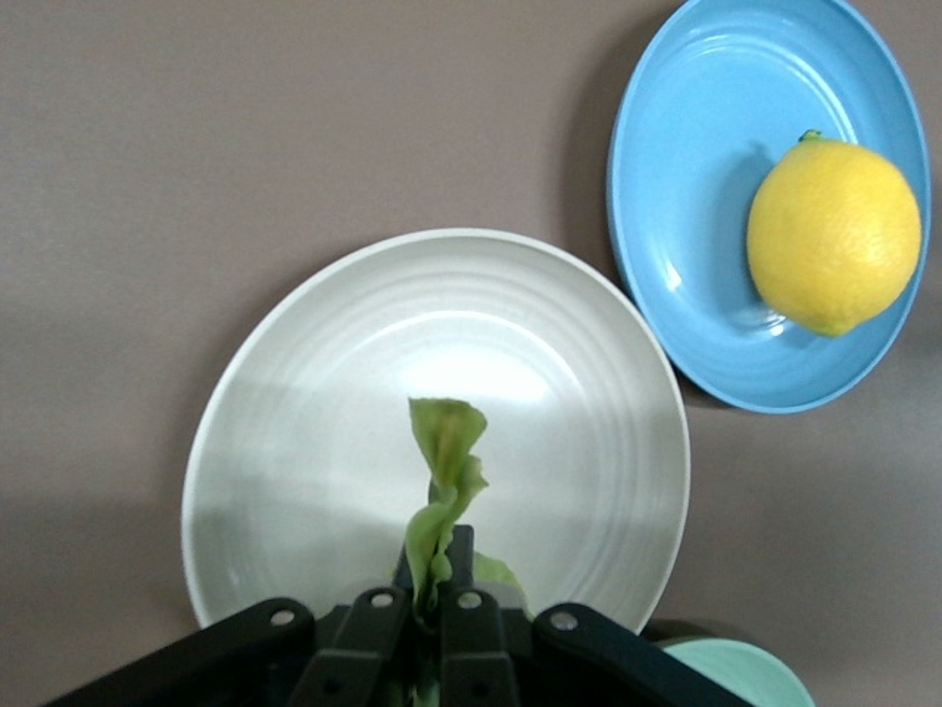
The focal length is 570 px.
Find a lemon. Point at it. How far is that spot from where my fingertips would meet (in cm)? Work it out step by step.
Where the fingertips would meet: at (439, 575), depth ~ 16.4 cm
Lemon: at (832, 236), depth ~ 23.2 cm
Forward = object depth - fingertip depth = 23.2 - 16.4 = 6.8 cm
Right of the fingertips ~ 15.7 cm
Down from the fingertips ~ -11.3 cm
Total distance = sqrt(forward**2 + right**2 + down**2) = sqrt(6.8**2 + 15.7**2 + (-11.3)**2) = 20.5 cm
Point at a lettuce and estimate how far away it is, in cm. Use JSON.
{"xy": [442, 479], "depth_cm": 13.5}
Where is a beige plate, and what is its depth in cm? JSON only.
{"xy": [295, 442], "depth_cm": 20.2}
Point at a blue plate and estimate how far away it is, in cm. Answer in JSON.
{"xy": [692, 192], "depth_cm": 26.2}
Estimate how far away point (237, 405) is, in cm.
18.2
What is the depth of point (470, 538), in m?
0.153
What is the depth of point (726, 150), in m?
0.268
